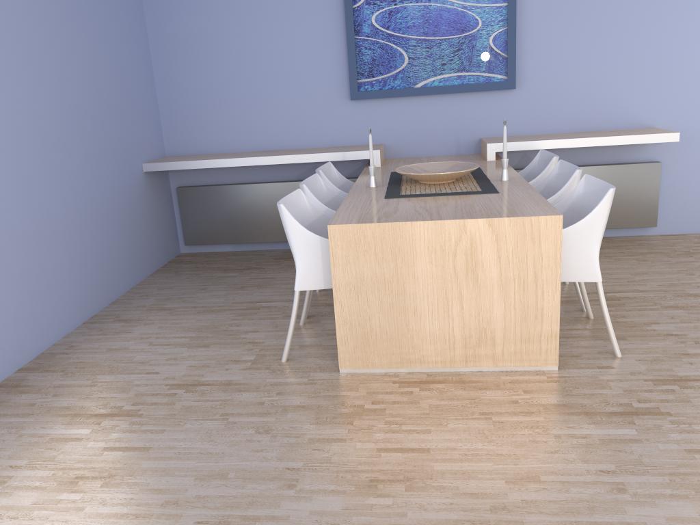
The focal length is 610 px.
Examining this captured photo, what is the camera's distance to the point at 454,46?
4520 mm

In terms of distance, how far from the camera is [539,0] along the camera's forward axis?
175 inches

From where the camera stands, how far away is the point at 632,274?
394 cm

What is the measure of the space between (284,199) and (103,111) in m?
1.80

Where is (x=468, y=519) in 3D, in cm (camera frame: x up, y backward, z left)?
(-79, -186, -36)

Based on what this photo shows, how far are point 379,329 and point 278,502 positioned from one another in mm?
998

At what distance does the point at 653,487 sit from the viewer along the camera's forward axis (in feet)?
6.37

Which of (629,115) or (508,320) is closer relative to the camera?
(508,320)

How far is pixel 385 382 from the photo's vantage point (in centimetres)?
275

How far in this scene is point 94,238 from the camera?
12.9 feet

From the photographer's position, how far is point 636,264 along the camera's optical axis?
13.6 ft

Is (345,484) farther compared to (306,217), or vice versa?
(306,217)

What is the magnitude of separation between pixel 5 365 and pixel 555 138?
373 cm

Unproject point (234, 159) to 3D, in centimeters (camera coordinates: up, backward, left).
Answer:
(77, -455, 87)

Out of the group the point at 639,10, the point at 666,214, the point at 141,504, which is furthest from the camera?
the point at 666,214

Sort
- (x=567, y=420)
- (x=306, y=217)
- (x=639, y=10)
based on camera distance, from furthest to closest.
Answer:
(x=639, y=10) > (x=306, y=217) > (x=567, y=420)

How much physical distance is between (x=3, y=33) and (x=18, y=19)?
17 cm

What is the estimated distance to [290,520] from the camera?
191 centimetres

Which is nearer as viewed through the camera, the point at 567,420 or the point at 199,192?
the point at 567,420

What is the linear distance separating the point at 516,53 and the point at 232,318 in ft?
9.43

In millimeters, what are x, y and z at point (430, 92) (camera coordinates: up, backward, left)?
(1299, -4634, -614)

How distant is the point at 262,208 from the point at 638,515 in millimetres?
3781

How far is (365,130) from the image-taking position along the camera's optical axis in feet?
15.9
